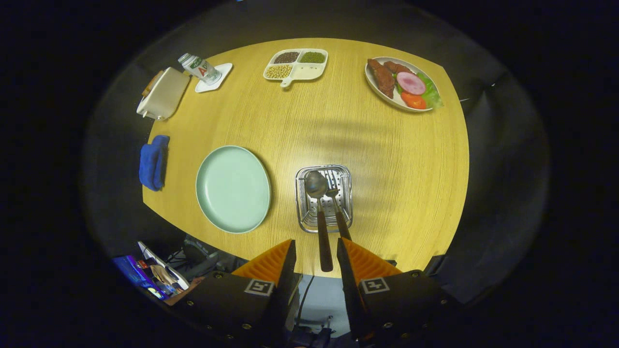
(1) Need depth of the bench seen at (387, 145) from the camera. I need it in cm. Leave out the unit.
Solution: 29.1
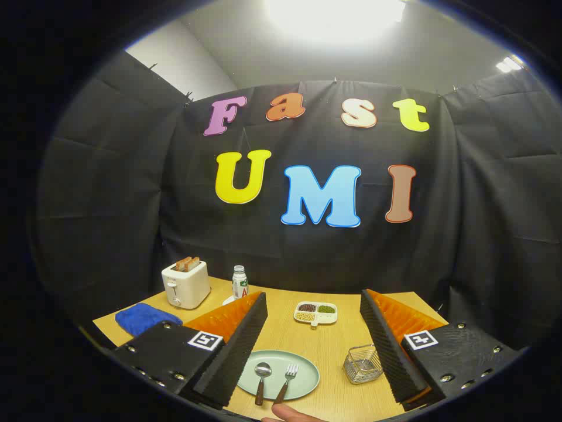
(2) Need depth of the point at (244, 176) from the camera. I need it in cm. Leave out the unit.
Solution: 97.1
